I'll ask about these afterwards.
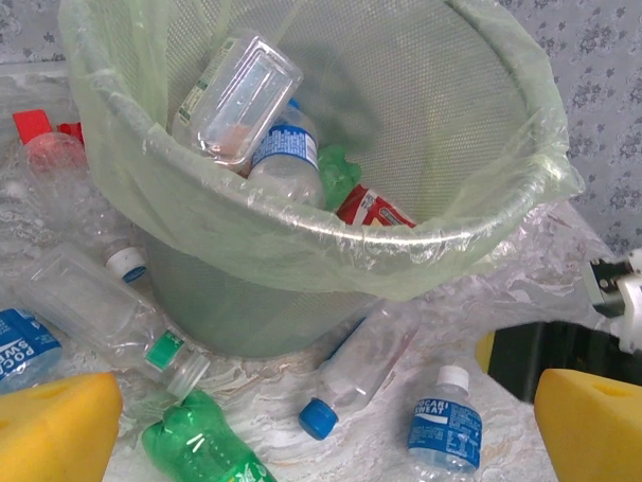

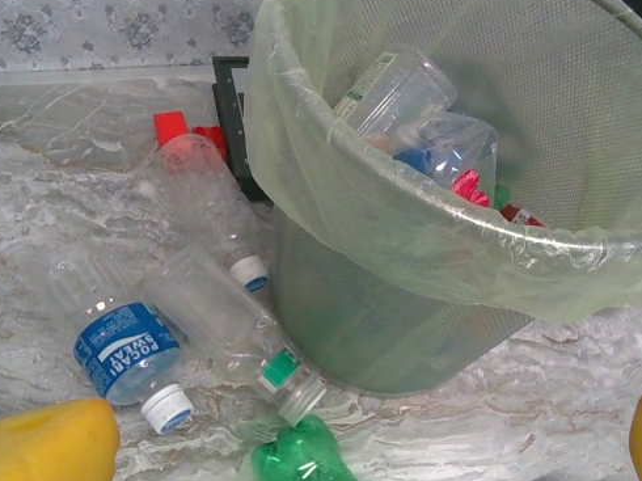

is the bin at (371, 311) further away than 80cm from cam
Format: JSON {"estimate": false}
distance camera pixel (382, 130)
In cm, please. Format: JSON {"estimate_cm": 37.7}
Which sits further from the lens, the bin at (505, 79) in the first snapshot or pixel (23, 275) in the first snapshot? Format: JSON {"estimate": "pixel (23, 275) in the first snapshot"}
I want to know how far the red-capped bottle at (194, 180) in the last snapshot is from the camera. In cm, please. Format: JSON {"estimate_cm": 48.3}
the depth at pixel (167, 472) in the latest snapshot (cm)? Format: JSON {"estimate_cm": 39.1}
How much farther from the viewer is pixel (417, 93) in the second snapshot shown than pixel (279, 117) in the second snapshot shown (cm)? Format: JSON {"estimate_cm": 12.1}
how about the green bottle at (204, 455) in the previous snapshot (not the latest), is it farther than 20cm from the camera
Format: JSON {"estimate": true}
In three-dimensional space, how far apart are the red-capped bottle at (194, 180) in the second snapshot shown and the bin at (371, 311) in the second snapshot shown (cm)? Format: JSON {"estimate_cm": 24.5}
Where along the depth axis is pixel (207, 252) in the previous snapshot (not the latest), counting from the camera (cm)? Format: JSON {"estimate_cm": 20.3}
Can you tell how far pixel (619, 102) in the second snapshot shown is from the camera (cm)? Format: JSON {"estimate_cm": 34.4}
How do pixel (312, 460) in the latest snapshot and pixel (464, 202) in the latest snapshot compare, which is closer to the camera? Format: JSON {"estimate": "pixel (464, 202) in the latest snapshot"}
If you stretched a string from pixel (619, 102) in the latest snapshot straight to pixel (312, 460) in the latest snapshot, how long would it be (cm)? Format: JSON {"estimate_cm": 33.1}
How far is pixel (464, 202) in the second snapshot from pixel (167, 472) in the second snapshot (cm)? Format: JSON {"estimate_cm": 31.5}
